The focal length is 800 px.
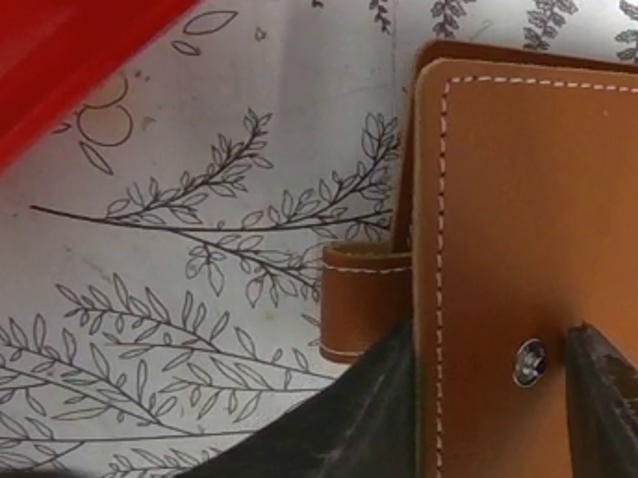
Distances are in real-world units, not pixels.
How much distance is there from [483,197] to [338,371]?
0.060m

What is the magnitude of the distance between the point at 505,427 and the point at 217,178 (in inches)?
2.74

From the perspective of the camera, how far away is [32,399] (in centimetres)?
16.6

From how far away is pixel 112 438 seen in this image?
0.559 feet

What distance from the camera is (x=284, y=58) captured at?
149 millimetres

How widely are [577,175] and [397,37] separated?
42mm

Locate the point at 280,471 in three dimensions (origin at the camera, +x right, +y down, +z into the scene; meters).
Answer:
(-0.003, 0.023, 0.082)

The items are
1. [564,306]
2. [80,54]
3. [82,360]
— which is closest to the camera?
[80,54]

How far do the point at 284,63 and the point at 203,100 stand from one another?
1.6 cm

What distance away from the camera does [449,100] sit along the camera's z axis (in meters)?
0.118

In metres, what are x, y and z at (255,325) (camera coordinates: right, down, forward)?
(-0.012, 0.017, 0.165)

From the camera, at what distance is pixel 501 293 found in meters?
0.133

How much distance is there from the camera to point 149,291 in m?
0.161

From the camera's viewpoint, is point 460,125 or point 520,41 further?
point 520,41

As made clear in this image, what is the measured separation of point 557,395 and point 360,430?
6.8cm

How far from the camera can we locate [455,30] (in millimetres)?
149

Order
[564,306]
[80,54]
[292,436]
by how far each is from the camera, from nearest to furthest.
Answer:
[292,436] < [80,54] < [564,306]

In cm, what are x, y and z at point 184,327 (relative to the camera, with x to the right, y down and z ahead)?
(-2.5, 1.7, 16.4)

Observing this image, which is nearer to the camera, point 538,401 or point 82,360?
point 538,401

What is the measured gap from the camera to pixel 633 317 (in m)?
0.151

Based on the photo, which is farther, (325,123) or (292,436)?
(325,123)

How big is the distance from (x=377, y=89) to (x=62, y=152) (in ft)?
0.183

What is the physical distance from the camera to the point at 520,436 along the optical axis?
144 millimetres
